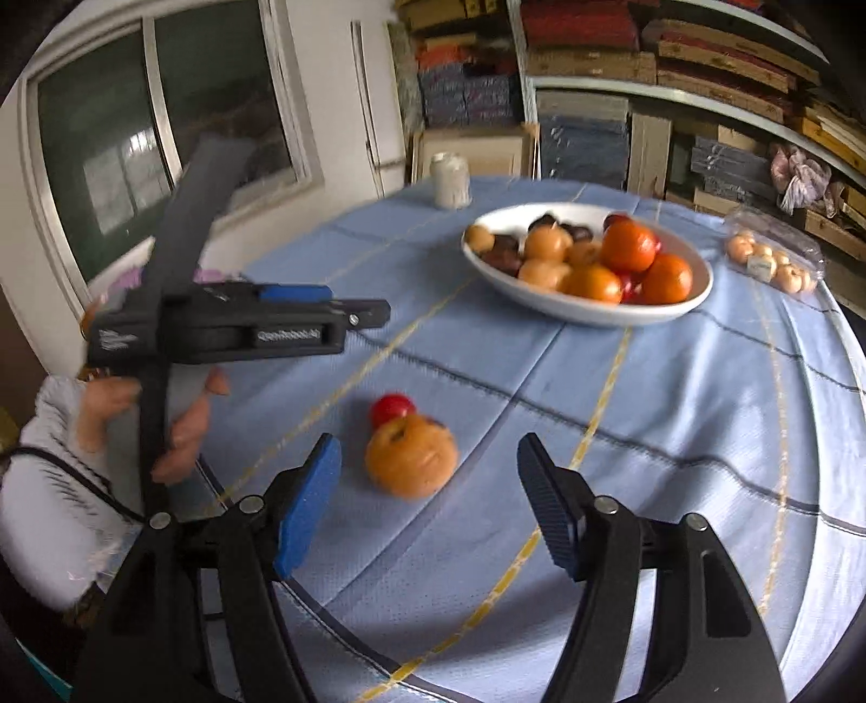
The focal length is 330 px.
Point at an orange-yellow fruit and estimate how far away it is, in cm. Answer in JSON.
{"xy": [410, 459], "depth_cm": 14.6}
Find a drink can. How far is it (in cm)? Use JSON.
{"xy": [449, 169], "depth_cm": 46.1}
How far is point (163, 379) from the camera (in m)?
0.111
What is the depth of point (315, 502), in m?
0.092
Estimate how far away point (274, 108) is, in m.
1.019
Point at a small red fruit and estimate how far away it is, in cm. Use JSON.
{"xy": [392, 406], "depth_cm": 18.3}
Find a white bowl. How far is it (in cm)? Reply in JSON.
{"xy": [509, 220], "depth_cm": 36.5}
